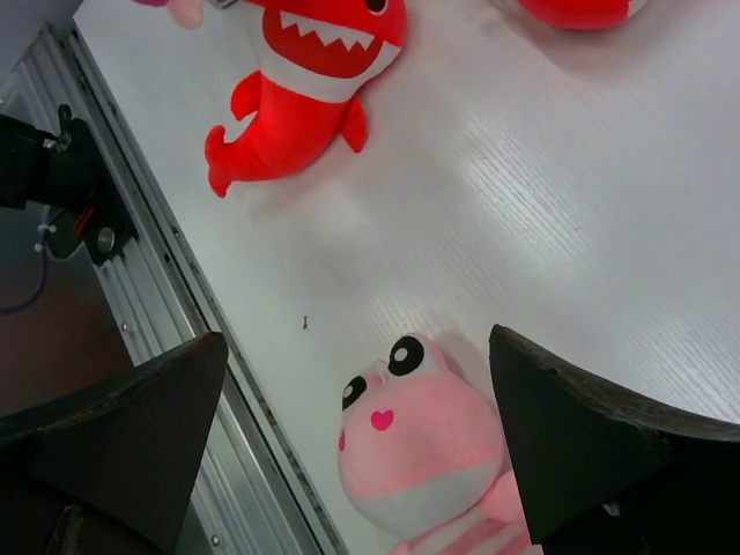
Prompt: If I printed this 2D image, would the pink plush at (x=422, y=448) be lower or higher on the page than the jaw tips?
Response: lower

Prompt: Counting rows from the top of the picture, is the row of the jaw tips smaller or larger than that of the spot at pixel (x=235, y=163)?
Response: larger

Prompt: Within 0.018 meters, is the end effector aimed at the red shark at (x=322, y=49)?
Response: no

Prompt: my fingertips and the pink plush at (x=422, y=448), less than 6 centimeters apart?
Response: no

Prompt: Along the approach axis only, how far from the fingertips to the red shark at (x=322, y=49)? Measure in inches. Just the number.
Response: 10.2

